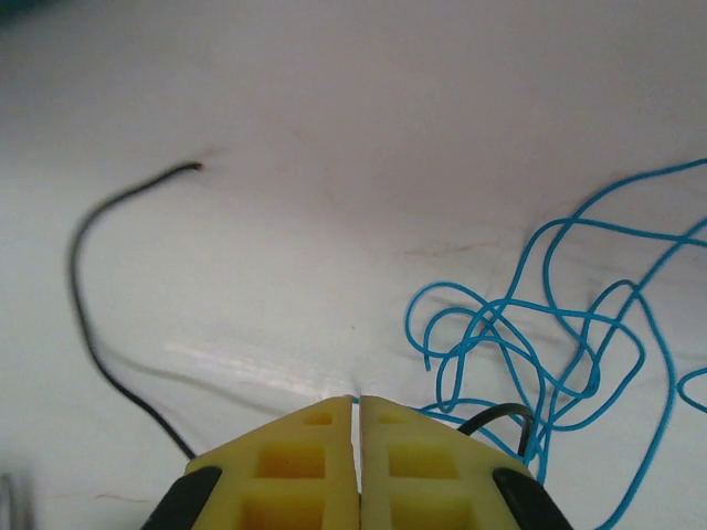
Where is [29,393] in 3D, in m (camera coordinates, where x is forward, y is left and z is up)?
(0.203, 0.152, -0.061)

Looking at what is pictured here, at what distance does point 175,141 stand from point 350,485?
0.515ft

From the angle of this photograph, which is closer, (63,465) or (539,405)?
(539,405)

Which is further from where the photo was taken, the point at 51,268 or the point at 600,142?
the point at 51,268

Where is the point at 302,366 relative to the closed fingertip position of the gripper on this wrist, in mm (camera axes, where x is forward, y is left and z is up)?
(90, 22, -9)

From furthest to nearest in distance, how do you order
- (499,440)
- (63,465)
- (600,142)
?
(63,465) > (499,440) > (600,142)

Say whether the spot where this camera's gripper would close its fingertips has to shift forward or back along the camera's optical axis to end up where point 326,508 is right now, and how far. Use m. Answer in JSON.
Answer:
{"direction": "back", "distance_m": 0.039}

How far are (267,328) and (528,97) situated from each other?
13.5 centimetres

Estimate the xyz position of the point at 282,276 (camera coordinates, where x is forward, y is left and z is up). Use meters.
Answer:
(0.179, 0.028, -0.005)

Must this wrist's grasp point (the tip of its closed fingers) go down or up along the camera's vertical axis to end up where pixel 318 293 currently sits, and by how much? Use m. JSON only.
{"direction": "up", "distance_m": 0.022}

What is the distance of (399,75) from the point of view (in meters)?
0.160

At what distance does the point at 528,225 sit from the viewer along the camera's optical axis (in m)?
0.164

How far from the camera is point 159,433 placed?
19.8cm

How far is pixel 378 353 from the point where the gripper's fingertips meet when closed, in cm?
8.6

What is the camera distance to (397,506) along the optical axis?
0.056 meters

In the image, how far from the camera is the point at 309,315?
180mm

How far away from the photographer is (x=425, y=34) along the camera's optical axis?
0.514 feet

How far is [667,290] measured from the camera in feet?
0.529

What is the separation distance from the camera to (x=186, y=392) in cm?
19.3

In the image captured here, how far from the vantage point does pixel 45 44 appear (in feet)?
0.573

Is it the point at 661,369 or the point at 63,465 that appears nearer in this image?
the point at 661,369

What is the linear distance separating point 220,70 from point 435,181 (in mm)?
94

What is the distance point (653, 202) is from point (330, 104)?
0.408ft

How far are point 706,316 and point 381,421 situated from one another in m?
0.152

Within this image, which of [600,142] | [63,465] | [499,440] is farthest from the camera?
[63,465]

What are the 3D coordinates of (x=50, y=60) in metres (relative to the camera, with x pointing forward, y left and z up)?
(0.175, 0.123, 0.084)

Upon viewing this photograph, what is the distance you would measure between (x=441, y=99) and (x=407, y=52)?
21mm
